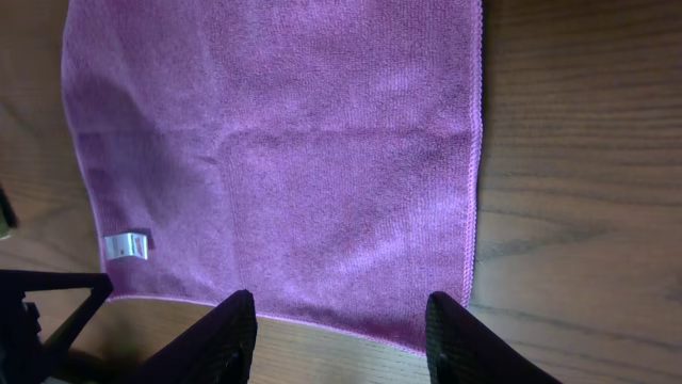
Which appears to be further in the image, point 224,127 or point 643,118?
point 224,127

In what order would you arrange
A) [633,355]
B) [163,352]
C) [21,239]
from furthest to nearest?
[21,239], [633,355], [163,352]

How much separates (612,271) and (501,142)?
3.55 inches

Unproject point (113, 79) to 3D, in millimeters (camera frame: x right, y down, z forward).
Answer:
(-171, -85, 261)

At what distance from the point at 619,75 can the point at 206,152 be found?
0.244 m

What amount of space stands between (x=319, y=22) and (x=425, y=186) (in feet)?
0.364

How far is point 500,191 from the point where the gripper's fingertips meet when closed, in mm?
134

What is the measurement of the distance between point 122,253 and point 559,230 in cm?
33.5

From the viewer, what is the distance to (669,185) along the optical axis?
16.1 centimetres

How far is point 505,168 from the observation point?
0.603 ft

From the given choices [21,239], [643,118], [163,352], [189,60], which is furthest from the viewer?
[21,239]

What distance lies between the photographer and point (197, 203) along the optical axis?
26.9cm

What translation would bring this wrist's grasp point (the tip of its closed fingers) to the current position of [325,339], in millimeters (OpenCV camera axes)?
(-9, 81, 173)

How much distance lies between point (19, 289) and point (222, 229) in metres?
0.120

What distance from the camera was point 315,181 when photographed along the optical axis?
0.745 ft

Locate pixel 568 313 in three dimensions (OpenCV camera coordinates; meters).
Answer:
(0.132, 0.070, 0.196)

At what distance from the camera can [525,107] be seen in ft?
0.563

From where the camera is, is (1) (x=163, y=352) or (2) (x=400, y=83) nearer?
(1) (x=163, y=352)

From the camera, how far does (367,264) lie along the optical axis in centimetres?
23.1

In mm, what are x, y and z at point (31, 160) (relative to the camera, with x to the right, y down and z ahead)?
(-293, -29, 328)

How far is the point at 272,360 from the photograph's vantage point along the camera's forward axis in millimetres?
297

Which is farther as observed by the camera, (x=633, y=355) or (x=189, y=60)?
(x=189, y=60)

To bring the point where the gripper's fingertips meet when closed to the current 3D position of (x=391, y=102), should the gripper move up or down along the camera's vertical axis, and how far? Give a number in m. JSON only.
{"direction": "up", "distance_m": 0.084}

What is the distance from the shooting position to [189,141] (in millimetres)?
254

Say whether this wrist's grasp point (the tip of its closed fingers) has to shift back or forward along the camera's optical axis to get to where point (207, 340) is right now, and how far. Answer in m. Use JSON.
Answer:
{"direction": "back", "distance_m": 0.021}

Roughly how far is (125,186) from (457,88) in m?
0.273

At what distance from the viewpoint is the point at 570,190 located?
17.6 cm
